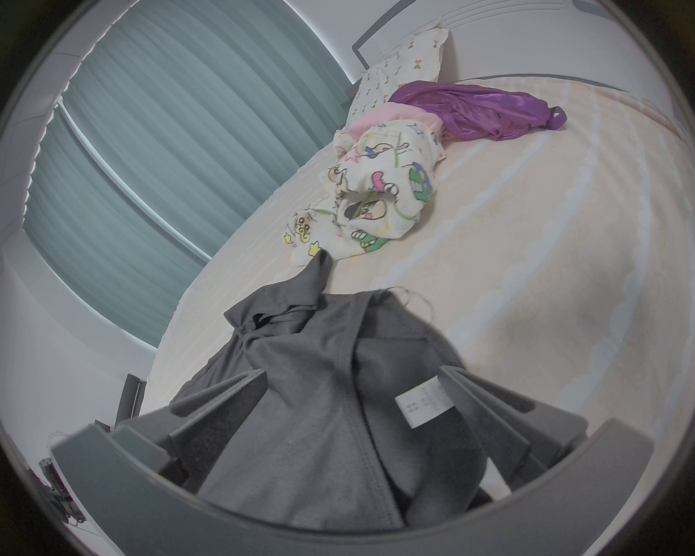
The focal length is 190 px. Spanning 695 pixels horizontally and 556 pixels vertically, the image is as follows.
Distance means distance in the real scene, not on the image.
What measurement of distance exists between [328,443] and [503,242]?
0.20 m

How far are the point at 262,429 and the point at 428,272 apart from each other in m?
0.20

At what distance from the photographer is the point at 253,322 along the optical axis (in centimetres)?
19.3

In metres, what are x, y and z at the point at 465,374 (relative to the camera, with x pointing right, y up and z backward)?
(0.055, -0.044, -0.072)

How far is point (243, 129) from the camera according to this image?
3.242 ft

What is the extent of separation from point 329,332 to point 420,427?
0.10 metres

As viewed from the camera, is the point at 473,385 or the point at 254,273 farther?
the point at 254,273

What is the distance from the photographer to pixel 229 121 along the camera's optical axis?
91.5cm

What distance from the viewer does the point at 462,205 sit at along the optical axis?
0.17m

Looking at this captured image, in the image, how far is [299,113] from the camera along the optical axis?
41.85 inches

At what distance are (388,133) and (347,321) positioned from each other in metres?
0.22

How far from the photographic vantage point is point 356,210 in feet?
0.70

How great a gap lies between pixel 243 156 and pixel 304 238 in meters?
1.35

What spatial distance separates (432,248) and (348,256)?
0.09 meters

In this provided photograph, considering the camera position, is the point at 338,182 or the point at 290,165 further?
the point at 290,165

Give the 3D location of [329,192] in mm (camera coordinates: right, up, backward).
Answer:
(-27, 132, -271)

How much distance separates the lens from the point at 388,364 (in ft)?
0.37

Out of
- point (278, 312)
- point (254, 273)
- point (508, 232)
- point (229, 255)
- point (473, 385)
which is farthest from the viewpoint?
point (229, 255)

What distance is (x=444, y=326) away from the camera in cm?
11.6

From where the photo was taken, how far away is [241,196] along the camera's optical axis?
1245 millimetres

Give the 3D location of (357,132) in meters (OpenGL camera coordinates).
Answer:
(0.014, 0.202, -0.220)

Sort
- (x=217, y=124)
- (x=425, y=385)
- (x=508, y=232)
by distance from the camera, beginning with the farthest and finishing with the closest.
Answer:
(x=217, y=124) > (x=508, y=232) > (x=425, y=385)

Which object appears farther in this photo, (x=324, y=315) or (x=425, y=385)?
(x=324, y=315)
